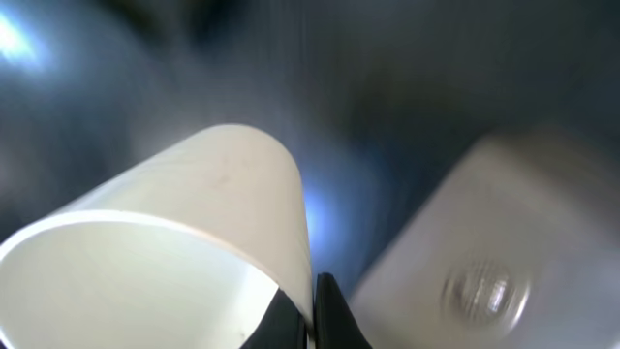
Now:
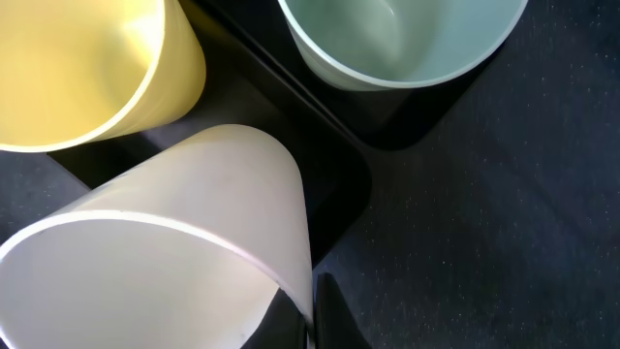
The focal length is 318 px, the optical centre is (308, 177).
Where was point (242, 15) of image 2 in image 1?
out of view
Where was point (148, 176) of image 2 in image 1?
on the gripper
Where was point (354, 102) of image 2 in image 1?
out of view
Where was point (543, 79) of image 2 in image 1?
out of view
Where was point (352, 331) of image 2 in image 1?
on the gripper
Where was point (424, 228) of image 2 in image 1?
[282, 30]
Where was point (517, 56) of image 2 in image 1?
out of view
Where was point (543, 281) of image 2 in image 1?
[374, 57]
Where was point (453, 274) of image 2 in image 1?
[308, 60]
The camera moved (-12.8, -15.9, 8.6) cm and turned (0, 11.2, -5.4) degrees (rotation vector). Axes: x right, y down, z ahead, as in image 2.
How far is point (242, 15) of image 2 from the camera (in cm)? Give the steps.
Same point in image 1: out of view, so can't triangulate
Depth by eye ≈ 16.1 cm
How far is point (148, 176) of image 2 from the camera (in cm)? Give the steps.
Same point in image 1: it moves with the camera, so can't triangulate
Depth by eye ≈ 8.0 cm
